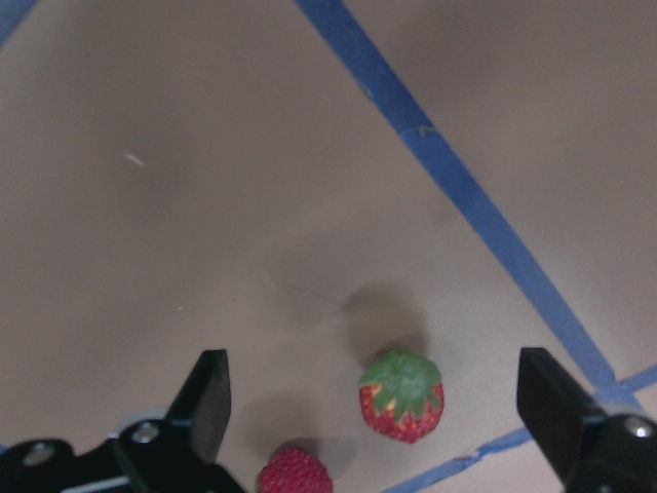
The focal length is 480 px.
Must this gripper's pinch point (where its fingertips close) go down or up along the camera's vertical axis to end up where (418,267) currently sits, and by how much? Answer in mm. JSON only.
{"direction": "up", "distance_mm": 31}

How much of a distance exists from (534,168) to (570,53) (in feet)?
0.11

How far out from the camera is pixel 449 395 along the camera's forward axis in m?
0.20

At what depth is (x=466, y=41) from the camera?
0.427ft

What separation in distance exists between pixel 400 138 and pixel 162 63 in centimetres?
7.1

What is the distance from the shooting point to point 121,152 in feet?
0.48

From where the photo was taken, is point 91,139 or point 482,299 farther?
point 482,299

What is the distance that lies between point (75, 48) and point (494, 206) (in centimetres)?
13.2

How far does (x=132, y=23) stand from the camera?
130 millimetres

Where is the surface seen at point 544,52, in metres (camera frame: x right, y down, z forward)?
(0.057, -0.053, 0.131)

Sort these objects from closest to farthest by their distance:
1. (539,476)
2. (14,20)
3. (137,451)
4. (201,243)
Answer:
(137,451) → (14,20) → (201,243) → (539,476)

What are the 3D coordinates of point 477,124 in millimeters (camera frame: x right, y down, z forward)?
(42, -35, 141)

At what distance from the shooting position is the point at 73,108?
14.2 cm

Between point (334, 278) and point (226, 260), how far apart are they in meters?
0.04

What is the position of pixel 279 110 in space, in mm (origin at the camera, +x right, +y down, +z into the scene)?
(-17, -40, 141)

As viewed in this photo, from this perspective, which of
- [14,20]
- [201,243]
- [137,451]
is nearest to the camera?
[137,451]

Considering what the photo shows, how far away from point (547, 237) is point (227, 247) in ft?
0.35

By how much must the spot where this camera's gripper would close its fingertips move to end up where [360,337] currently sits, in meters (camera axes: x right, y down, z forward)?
(-0.002, -0.004, 0.023)

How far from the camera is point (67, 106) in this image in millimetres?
142

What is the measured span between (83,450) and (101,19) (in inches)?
7.34

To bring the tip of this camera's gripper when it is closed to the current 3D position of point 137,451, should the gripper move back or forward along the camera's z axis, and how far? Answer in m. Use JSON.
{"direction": "back", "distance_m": 0.066}

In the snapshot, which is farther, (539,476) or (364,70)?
(539,476)

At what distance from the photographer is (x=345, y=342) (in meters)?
0.18

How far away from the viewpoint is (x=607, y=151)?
144 millimetres

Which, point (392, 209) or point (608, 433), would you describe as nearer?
point (608, 433)

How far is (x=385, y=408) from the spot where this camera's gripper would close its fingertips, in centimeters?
2.3

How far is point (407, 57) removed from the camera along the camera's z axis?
5.21 inches
